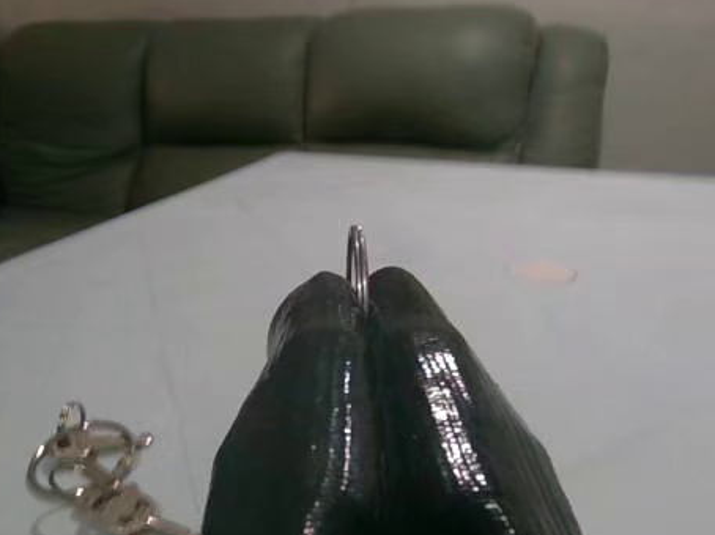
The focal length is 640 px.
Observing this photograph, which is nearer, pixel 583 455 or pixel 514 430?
pixel 514 430

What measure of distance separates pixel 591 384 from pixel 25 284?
0.365 metres

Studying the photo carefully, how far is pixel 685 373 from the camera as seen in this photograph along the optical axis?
1.096 ft

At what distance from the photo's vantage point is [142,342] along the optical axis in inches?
13.85

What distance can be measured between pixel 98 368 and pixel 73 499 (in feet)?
0.343

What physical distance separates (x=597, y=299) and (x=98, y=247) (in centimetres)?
37.5

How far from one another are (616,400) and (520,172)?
0.605 metres

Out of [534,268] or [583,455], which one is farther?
[534,268]

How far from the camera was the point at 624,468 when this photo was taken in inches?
10.30

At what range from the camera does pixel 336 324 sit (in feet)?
0.250

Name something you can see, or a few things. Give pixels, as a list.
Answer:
- thin metal ring (358, 261)

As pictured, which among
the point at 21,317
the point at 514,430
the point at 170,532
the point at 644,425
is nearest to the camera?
the point at 514,430

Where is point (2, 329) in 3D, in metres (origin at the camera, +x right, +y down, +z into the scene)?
(-0.211, 0.037, 0.361)

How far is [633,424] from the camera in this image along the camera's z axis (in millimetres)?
289

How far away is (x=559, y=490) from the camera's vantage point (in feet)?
0.216

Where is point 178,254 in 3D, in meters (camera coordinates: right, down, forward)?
(-0.141, -0.011, 0.490)

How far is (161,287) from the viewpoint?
42.5 cm

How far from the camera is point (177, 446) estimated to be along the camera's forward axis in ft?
0.855
